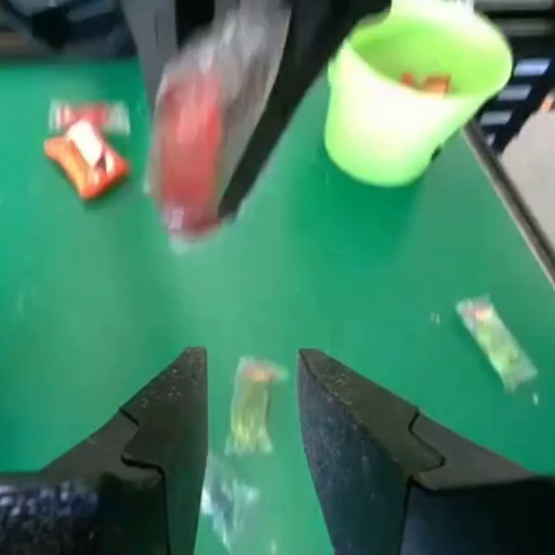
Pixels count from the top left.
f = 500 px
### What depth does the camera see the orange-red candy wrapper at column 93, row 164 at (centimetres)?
44.8 cm

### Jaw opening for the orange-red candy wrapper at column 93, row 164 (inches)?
1.8 in

